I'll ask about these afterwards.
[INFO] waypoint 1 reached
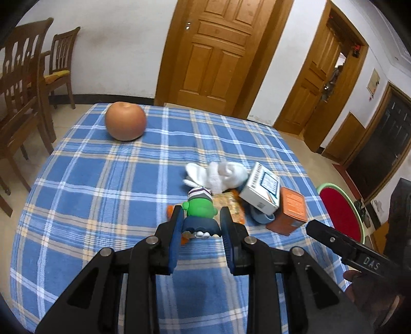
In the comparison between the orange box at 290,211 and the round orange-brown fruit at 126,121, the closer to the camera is the orange box.
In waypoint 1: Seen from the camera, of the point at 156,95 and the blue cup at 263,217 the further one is the point at 156,95.
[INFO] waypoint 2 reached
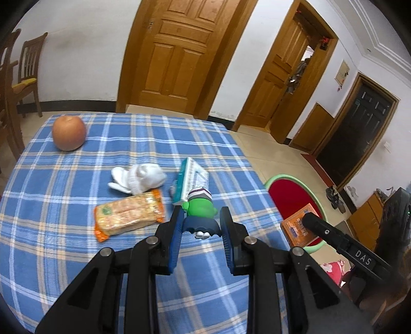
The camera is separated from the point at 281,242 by 24.0 centimetres.
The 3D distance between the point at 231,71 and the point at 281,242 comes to 156.0 centimetres.
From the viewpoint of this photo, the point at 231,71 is 133.1 centimetres away.
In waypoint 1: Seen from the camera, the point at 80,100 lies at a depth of 124.3 centimetres.
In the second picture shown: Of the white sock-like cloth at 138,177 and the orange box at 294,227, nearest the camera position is the orange box.
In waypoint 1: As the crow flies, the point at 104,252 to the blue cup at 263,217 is 17.9 centimetres.
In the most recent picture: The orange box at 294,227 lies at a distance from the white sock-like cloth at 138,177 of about 21.1 centimetres.
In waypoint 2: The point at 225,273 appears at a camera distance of 17.8 centimetres.
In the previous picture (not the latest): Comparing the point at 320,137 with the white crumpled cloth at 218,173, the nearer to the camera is the white crumpled cloth at 218,173.
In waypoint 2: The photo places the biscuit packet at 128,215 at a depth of 17.3 centimetres.
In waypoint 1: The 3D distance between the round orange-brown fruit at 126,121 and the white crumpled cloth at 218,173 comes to 16.4 centimetres.
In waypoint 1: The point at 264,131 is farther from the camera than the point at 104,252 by 36.1 centimetres.
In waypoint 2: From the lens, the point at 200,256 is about 18.7 centimetres away.
